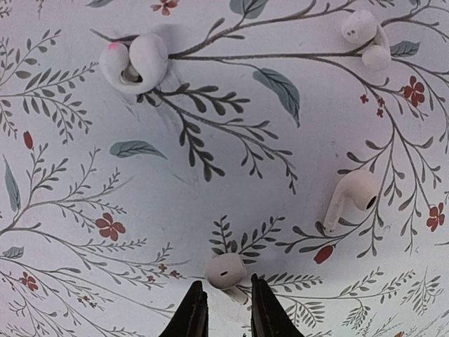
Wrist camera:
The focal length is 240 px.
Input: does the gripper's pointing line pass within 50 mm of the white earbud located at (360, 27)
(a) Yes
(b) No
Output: (b) No
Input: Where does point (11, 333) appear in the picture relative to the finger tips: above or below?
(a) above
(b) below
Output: (b) below
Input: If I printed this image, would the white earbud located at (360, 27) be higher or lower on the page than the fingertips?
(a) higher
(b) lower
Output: (a) higher
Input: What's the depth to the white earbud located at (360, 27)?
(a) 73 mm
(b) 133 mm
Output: (a) 73 mm
